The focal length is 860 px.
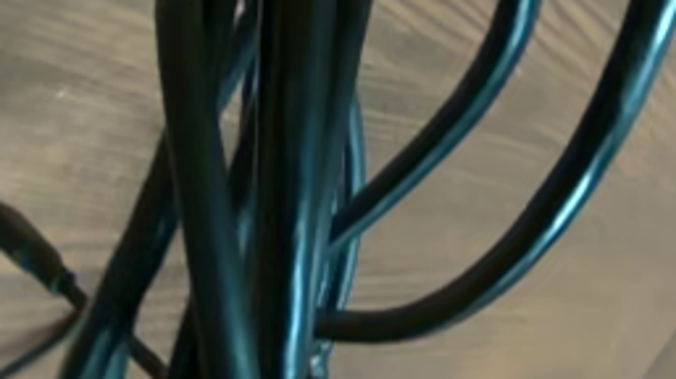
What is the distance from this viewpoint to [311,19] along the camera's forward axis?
77 mm

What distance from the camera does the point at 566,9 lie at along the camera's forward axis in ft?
1.379

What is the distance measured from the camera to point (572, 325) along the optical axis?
0.675 metres

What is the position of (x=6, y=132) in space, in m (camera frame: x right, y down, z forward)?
(-0.100, -0.017, 0.251)

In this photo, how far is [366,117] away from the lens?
363mm

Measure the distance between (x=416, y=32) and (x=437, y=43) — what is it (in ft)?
0.055

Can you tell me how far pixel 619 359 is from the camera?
803 mm

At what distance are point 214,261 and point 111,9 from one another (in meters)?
0.193

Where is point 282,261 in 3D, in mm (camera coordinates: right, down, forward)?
(-5, 7, 81)

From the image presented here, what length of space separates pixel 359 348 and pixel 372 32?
0.202 m

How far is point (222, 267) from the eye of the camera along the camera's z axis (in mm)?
77

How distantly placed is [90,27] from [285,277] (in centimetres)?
19.2

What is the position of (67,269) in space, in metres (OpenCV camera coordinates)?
(-0.096, 0.028, 0.299)

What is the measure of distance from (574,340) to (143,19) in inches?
20.87

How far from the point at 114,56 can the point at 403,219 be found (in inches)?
8.00

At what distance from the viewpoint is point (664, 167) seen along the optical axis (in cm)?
62.0

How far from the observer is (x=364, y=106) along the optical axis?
1.174 ft

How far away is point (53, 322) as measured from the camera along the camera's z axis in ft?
1.019
